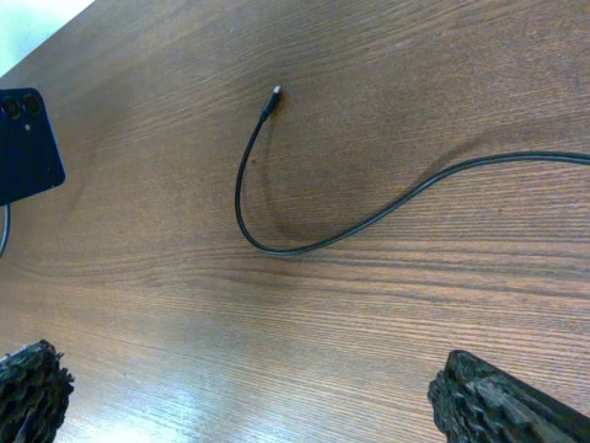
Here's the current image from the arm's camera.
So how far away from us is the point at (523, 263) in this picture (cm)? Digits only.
23.1
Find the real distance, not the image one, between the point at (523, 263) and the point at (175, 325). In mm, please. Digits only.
294
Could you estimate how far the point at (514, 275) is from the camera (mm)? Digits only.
233
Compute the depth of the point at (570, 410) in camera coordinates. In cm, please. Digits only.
6.8
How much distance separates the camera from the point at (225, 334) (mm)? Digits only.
343
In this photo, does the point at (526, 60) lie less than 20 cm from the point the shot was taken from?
No
